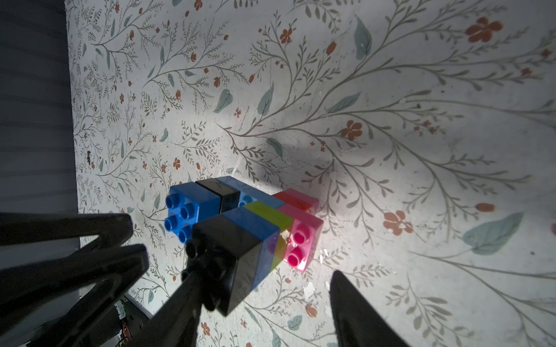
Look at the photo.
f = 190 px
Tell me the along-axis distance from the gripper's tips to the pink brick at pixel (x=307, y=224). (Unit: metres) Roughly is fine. 0.04
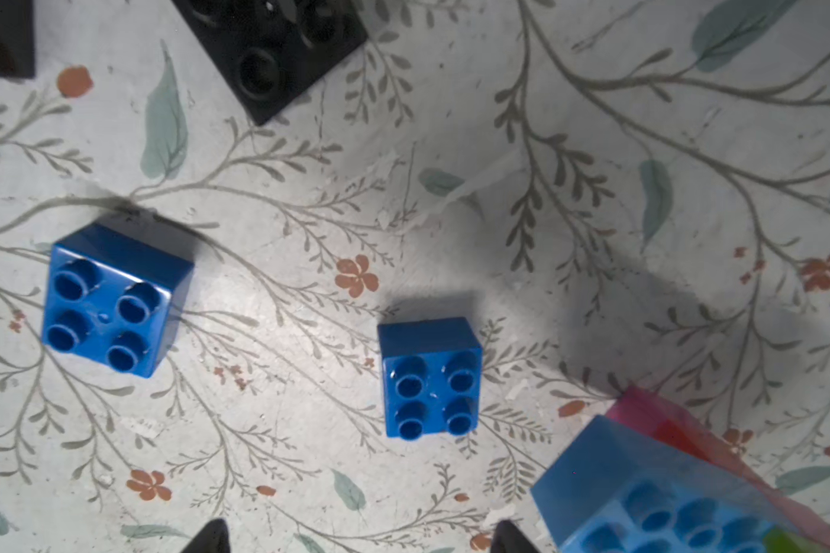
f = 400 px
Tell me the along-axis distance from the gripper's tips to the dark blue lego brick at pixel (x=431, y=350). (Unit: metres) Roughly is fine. 0.04
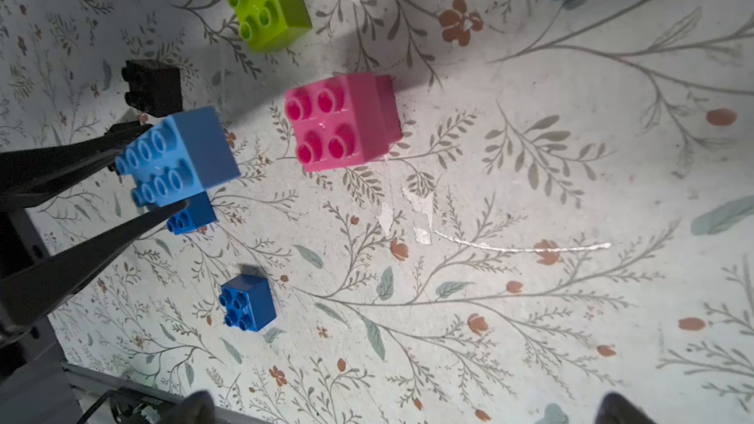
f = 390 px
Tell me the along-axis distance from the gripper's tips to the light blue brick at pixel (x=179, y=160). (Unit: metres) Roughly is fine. 0.09
